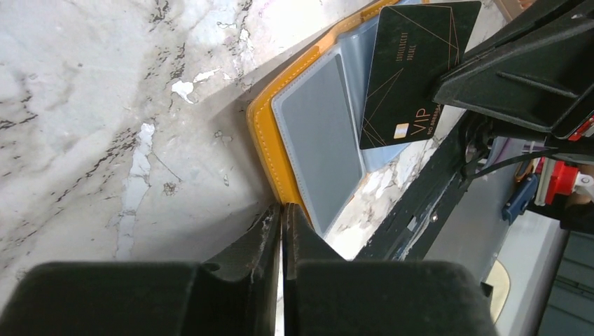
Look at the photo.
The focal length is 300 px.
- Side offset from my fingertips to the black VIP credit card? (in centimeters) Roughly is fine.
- Just about 7 centimeters to the right.
